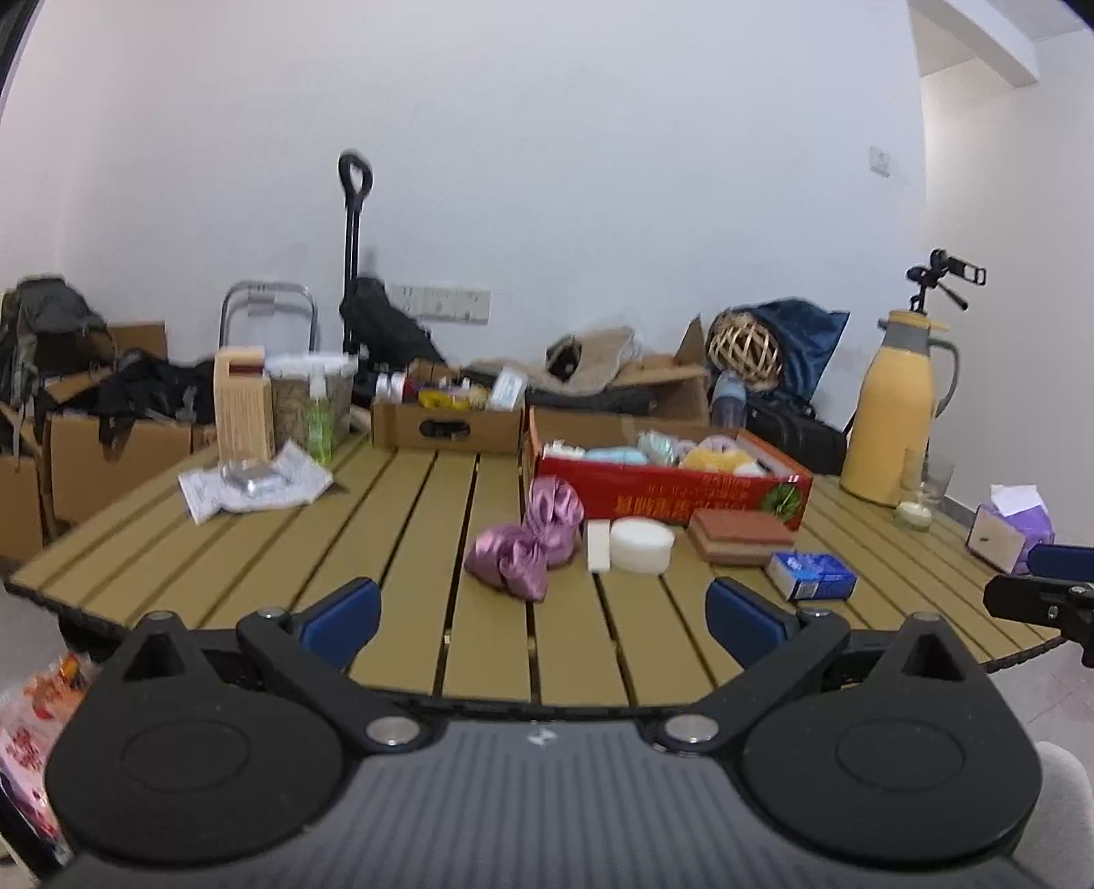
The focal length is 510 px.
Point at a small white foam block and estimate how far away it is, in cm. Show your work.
Pixel: (640, 541)
Edge pixels: (610, 538), (670, 552)
Size in pixels = sqrt((670 - 610)^2 + (552 - 538)^2) = 62 px
Physical size: about 5.5 cm
Depth = focal length * physical size / size in pixels = 510 * 5.5 / 62 = 45.2 cm
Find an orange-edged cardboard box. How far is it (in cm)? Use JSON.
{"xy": [613, 492], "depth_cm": 52.5}
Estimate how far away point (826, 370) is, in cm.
134.8
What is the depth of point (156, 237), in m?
1.077
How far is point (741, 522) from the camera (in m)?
0.495
